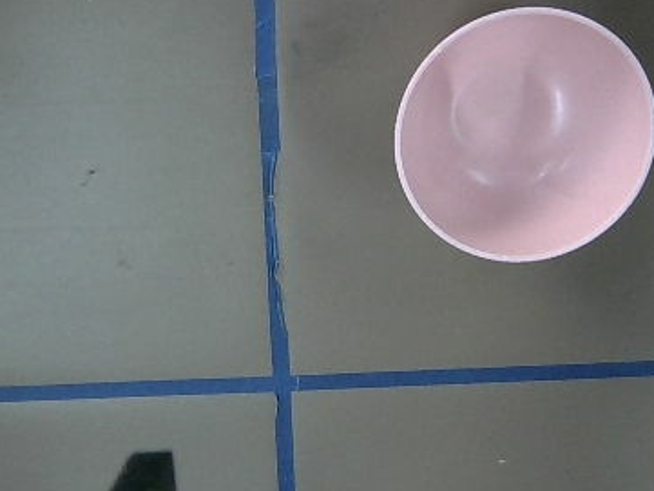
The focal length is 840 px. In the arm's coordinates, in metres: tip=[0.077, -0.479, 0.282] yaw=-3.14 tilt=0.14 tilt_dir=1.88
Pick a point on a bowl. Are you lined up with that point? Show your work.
Bowl: at (528, 124)
Where the gripper would land: (368, 149)
Offset right in the picture ≈ 0.082 m
Offset up in the picture ≈ 0.012 m
Picture right, in the arm's axes = (cos(yaw), sin(yaw)) = (cos(-3.14), sin(-3.14)) = (-1.000, -0.002)
Picture up, in the arm's axes = (-sin(yaw), cos(yaw)) = (0.002, -1.000)
Move = offset right * picture right + offset up * picture up = 0.082 * (-1.000, -0.002) + 0.012 * (0.002, -1.000) = (-0.082, -0.012) m
Target = tip + move = (0.077, -0.479) + (-0.082, -0.012) = (-0.005, -0.491) m
Distance to move = sqrt((-0.082)^2 + (-0.012)^2) = 0.083 m
Lined up (within 0.02 m)? 0.083 >= 0.02, so no
